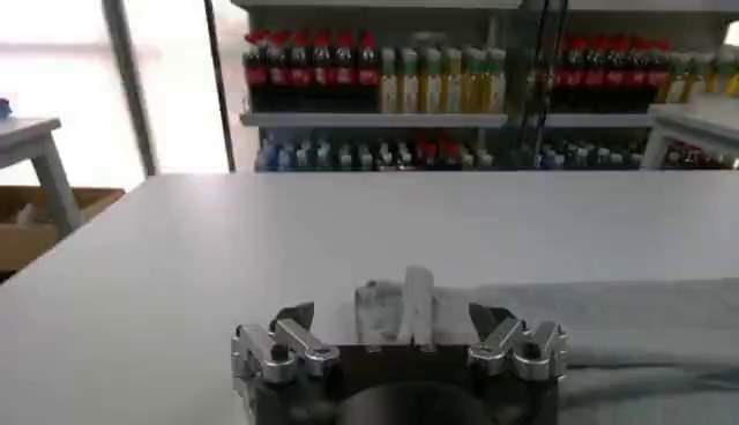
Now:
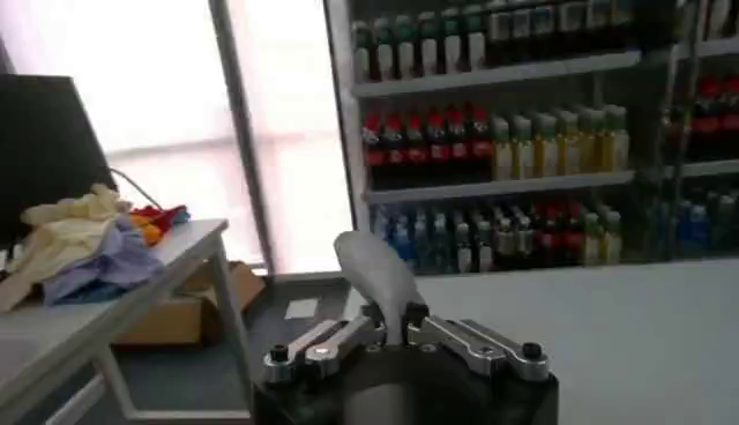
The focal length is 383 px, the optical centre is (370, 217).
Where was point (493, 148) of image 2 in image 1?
[379, 78]
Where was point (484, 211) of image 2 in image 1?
[368, 145]
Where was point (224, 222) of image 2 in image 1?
[55, 120]
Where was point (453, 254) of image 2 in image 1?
hidden
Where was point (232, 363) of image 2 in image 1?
hidden
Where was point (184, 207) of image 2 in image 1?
[6, 101]
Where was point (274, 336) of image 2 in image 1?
hidden
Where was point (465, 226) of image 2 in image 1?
[348, 159]
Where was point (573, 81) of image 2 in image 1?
[470, 24]
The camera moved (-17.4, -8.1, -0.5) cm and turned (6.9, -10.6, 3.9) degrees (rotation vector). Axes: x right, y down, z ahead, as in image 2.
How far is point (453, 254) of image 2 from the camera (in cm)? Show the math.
Same point in image 1: hidden, so can't triangulate
Depth by eye ≈ 139.5 cm
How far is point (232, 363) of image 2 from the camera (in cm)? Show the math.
Same point in image 1: hidden, so can't triangulate
Depth by eye ≈ 165.8 cm
